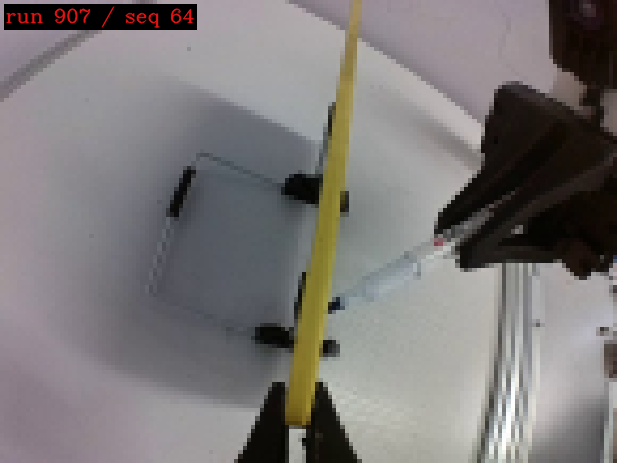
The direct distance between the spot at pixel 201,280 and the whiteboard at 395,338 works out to 20.1 cm.
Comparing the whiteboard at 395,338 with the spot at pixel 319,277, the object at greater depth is the whiteboard at 395,338.
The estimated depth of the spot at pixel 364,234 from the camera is 36.3 cm.
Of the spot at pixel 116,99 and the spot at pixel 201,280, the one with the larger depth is the spot at pixel 116,99.
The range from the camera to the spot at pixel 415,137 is 49.4 cm.
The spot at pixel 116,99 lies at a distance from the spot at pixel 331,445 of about 40.2 cm.
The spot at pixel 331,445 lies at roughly 6.0 cm from the camera.
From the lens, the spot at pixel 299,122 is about 41.1 cm away.
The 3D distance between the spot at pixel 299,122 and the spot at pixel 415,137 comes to 20.5 cm.
